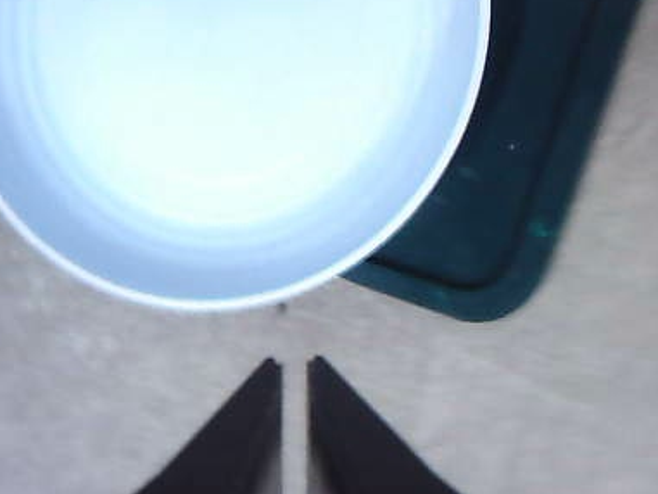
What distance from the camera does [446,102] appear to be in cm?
26.4

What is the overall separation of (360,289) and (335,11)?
0.345ft

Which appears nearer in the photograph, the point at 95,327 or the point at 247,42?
the point at 247,42

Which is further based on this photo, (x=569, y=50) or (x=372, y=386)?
(x=372, y=386)

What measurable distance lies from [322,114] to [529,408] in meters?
0.13

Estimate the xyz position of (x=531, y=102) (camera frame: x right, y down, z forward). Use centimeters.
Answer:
(7.2, -5.2, 28.0)

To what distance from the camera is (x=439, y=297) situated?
0.955ft

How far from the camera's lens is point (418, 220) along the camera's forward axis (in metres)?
0.29

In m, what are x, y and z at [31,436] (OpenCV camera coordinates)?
(-0.125, 0.079, 0.331)

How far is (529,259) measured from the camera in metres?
0.28

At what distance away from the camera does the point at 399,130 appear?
0.28 m

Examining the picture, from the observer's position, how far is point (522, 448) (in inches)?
11.77

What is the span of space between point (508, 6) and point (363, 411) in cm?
21.3

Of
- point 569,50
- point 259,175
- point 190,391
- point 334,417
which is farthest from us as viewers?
point 190,391

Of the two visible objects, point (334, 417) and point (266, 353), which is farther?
point (266, 353)

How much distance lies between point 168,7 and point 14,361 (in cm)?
16.1

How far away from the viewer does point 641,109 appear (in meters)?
0.28

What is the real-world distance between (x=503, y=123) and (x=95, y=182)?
15.7 centimetres

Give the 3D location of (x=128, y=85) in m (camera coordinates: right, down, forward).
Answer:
(-0.078, -0.063, 0.299)

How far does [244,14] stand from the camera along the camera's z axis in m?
0.29

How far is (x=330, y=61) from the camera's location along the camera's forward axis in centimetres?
28.6

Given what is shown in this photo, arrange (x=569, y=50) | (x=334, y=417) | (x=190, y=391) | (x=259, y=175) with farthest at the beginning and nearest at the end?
(x=190, y=391)
(x=259, y=175)
(x=569, y=50)
(x=334, y=417)

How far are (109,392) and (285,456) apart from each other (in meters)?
0.23
